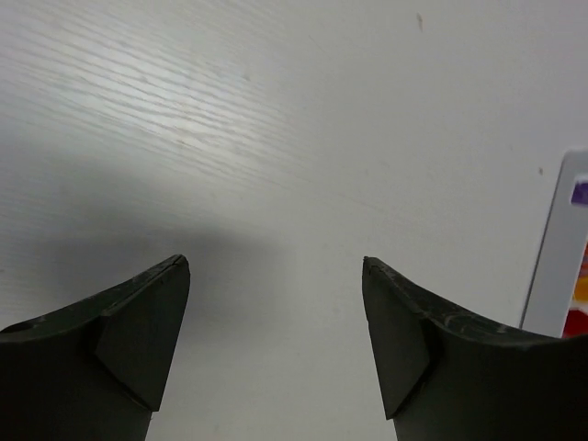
Compare the depth of the surface at [234, 257] and the surface at [40, 397]; which is closer to the camera?
Answer: the surface at [40, 397]
The surface at [115, 263] or the surface at [459, 234]: which one is nearer the camera?
Answer: the surface at [115, 263]
Need the closer of the surface at [334, 231] and the surface at [210, 223] to the camera.
Answer: the surface at [210, 223]
What's the depth of the surface at [196, 422] in this frame?
Answer: 248 millimeters
Based on this photo, what's the distance between the surface at [234, 257] and the surface at [210, 223]?
Answer: 28 millimeters
Estimate the real-world distance between the surface at [334, 231] and the surface at [115, 263].
Answer: 147 millimeters
